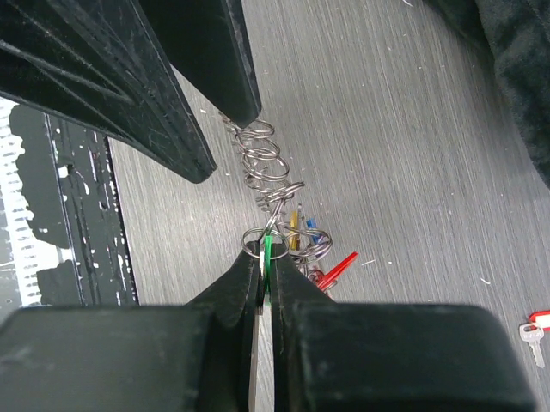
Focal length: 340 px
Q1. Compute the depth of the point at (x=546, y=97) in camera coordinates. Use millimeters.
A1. 279 mm

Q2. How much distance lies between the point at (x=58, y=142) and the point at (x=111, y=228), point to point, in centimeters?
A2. 11.8 cm

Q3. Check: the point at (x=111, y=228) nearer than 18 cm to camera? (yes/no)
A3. No

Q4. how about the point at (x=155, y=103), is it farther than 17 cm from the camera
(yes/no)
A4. No

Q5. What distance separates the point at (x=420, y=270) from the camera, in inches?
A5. 15.2 in

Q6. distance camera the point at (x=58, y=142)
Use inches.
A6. 15.3 in

